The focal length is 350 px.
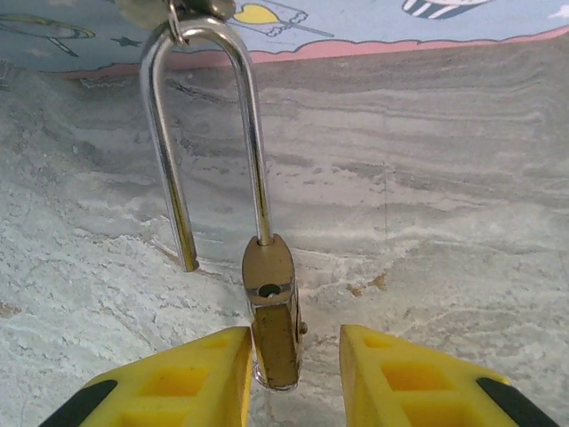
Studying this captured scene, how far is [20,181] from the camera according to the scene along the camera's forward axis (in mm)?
136

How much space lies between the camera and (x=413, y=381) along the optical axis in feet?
0.235

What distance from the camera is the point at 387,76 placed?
0.094 metres

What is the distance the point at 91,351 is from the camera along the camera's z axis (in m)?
0.134

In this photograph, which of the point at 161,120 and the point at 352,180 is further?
the point at 352,180

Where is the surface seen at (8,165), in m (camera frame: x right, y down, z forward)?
(-0.111, -0.019, 0.137)

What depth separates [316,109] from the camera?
0.101 m

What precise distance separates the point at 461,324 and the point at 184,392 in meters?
0.073

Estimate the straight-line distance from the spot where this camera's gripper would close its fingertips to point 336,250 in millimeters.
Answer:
29

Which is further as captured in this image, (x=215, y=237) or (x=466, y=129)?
(x=215, y=237)

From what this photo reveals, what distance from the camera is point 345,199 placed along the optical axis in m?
0.101

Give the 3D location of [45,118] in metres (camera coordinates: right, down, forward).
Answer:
(-0.091, -0.036, 0.129)

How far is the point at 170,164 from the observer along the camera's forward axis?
0.072 m

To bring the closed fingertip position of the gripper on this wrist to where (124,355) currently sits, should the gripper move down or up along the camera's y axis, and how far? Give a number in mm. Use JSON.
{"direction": "down", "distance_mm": 18}

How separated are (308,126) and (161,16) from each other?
0.050 metres

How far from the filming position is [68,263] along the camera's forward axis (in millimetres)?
133

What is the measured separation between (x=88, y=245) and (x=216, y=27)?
101 mm

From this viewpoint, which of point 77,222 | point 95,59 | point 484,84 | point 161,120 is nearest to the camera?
point 161,120

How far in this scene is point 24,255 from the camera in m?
0.139

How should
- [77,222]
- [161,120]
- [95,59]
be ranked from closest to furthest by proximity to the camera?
[161,120] < [95,59] < [77,222]

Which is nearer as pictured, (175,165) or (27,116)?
(175,165)

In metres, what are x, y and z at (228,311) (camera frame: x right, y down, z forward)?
(-0.020, 0.032, 0.115)

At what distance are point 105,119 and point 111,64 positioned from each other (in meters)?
0.019

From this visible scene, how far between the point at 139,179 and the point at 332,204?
68 mm

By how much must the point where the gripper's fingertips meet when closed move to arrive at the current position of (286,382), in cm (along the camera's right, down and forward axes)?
(-0.2, 1.4, 0.8)

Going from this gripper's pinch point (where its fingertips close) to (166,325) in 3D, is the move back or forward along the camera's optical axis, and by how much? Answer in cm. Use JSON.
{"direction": "forward", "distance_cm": 3.0}
